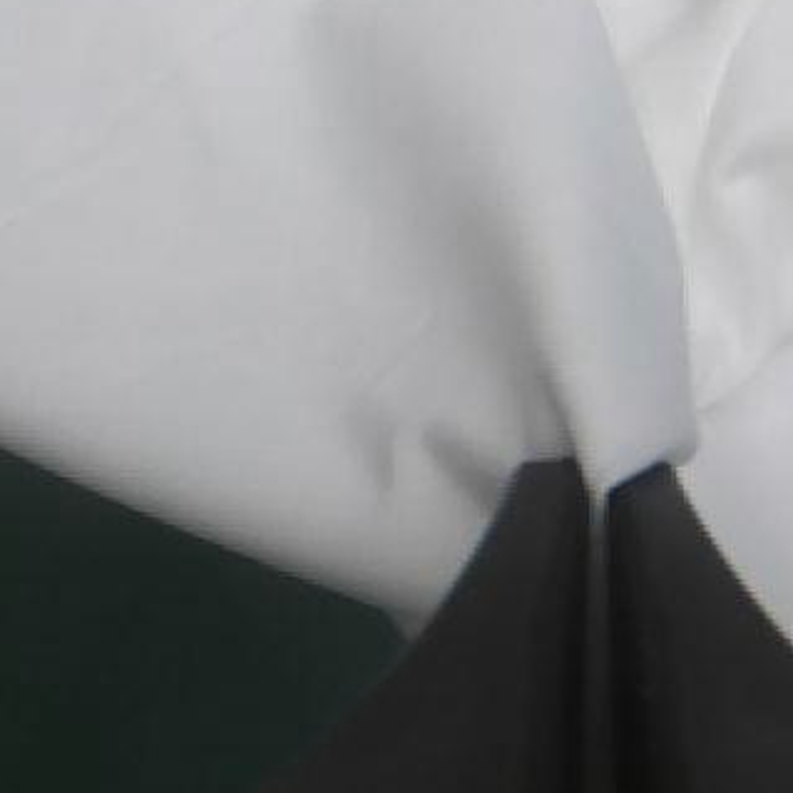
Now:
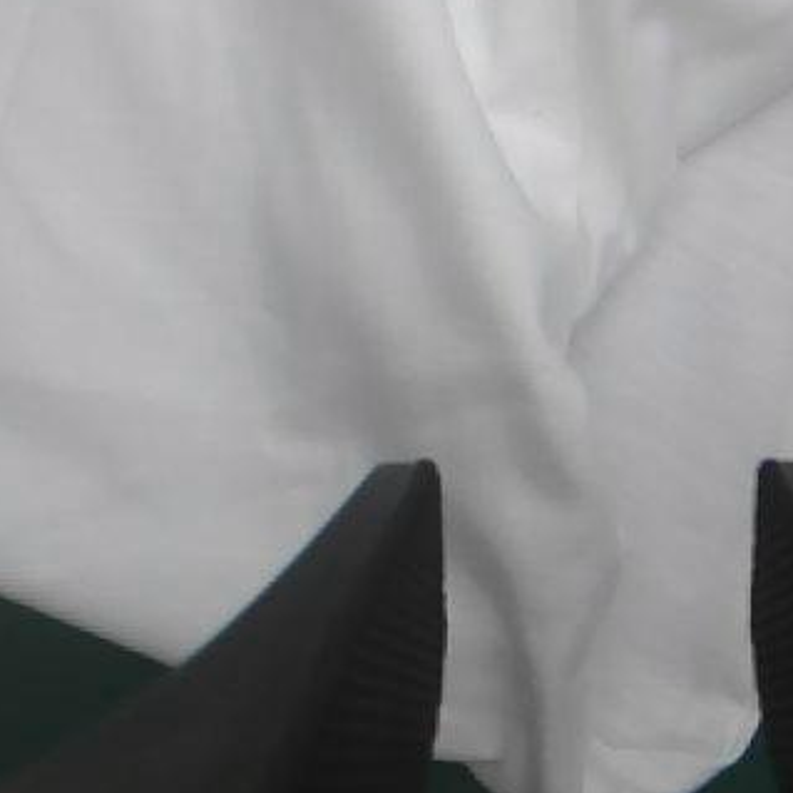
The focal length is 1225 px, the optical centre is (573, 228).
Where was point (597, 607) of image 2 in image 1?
out of view
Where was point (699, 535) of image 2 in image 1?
out of view
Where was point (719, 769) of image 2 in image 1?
out of view
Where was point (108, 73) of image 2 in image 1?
out of view
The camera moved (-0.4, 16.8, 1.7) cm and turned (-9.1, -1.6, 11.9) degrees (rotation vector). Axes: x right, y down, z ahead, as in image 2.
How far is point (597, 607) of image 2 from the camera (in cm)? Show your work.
In image 1: out of view, so can't triangulate
Depth by eye ≈ 20.7 cm
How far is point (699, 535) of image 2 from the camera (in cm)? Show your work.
In image 1: out of view, so can't triangulate
Depth by eye ≈ 20.7 cm
